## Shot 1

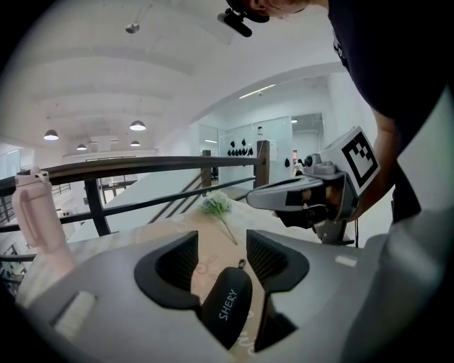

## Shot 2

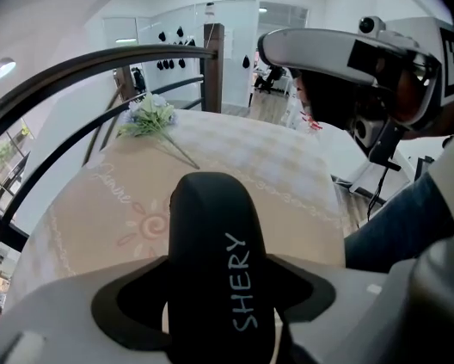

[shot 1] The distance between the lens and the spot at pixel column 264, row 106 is 2.96 m.
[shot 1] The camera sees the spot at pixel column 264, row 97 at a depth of 2.85 m.
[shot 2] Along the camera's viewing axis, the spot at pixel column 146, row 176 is 0.23 m out.
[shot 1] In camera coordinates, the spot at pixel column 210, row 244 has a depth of 0.30 m.
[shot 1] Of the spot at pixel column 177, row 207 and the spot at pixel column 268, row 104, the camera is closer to the spot at pixel column 177, row 207.
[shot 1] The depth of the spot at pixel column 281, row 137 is 2.91 m.
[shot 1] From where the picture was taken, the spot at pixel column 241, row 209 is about 0.53 m away.
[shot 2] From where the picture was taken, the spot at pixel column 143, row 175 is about 0.23 m away.
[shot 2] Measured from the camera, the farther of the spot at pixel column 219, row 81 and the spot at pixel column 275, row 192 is the spot at pixel column 219, row 81.
